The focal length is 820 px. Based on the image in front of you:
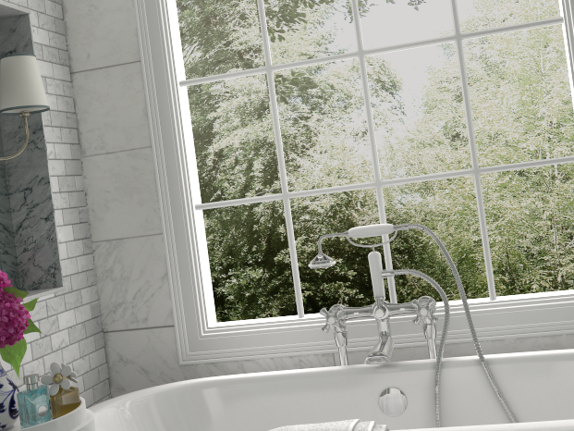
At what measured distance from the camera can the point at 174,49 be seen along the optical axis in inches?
133

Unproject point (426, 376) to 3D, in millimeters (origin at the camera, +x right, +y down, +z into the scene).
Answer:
(491, 566, 2907)

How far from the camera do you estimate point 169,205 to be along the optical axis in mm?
3412

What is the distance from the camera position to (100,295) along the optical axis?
352cm

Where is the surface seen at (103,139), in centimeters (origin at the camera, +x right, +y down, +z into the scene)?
(-78, -32, 347)

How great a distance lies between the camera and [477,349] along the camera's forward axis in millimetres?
2863

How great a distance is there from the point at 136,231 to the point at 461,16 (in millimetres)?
5512

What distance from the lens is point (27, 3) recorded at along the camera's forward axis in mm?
3220

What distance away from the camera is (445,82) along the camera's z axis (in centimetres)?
808

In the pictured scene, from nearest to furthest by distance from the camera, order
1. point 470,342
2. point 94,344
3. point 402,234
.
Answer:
point 470,342 → point 94,344 → point 402,234

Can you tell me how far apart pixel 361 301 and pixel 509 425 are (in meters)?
6.34

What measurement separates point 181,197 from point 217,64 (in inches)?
216

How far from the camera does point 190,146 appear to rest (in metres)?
3.45

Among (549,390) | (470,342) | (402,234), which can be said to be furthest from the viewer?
(402,234)

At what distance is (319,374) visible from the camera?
3.01 metres

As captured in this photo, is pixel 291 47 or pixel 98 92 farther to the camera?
pixel 291 47

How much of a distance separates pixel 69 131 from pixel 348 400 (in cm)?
159

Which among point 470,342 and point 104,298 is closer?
point 470,342

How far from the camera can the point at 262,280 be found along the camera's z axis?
8.68 metres

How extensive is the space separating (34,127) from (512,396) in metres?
2.06

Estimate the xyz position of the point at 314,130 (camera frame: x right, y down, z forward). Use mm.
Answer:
(287, -876, 8442)

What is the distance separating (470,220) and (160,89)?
5293 mm

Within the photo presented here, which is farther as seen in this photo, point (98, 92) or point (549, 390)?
point (98, 92)
